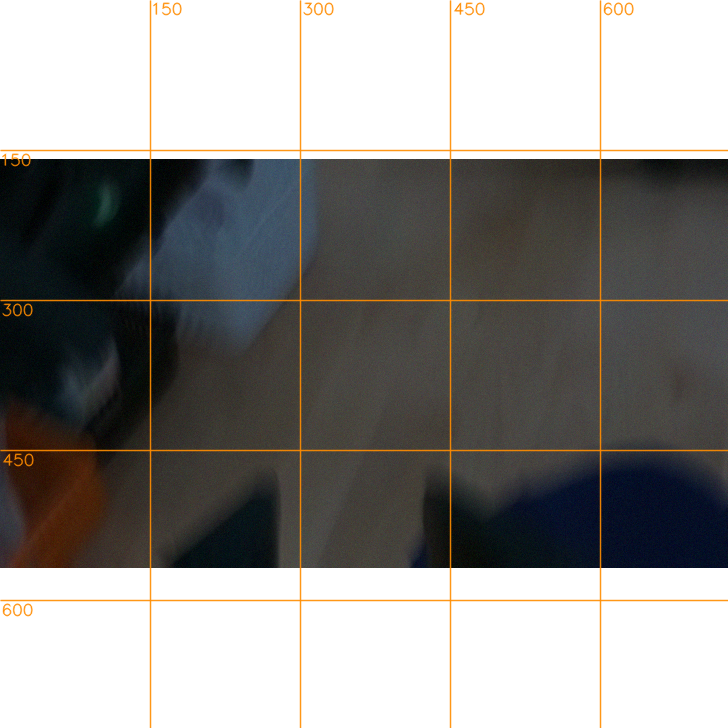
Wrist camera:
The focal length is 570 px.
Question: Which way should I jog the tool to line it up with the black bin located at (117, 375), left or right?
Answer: left

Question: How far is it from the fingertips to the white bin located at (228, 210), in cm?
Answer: approx. 39.9 centimetres

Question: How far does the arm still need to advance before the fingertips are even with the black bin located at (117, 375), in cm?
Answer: approx. 25.9 centimetres

